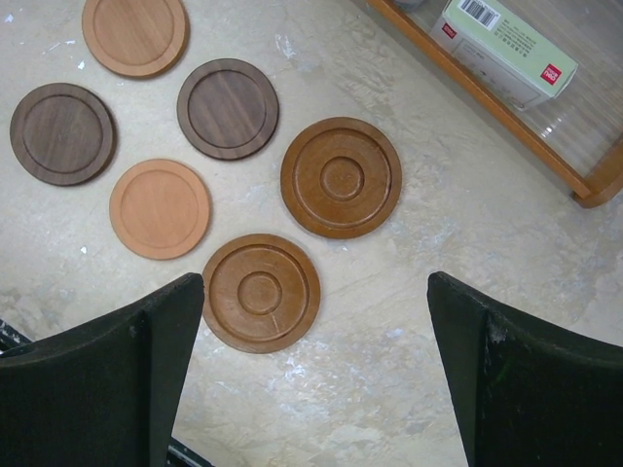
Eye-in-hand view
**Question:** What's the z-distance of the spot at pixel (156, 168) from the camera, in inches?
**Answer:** About 13.3 inches.

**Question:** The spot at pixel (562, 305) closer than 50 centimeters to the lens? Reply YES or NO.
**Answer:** YES.

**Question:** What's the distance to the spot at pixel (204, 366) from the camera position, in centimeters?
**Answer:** About 35.7 centimeters.

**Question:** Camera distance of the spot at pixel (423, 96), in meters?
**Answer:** About 0.353 meters.

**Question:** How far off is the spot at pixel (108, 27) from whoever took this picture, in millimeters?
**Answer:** About 331 millimeters.

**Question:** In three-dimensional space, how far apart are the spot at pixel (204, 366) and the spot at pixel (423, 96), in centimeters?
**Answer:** About 32.4 centimeters.

